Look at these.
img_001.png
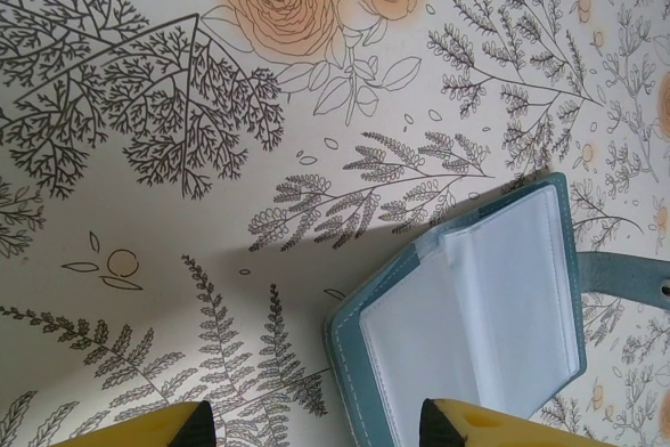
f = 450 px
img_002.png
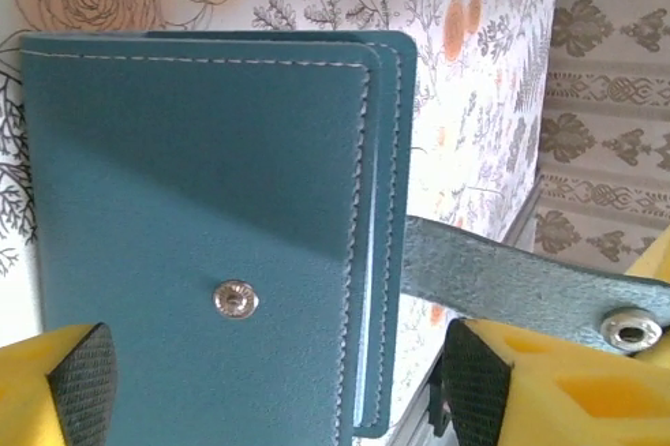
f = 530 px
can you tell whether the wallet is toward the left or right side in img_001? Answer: right
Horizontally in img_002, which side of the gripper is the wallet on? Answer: left
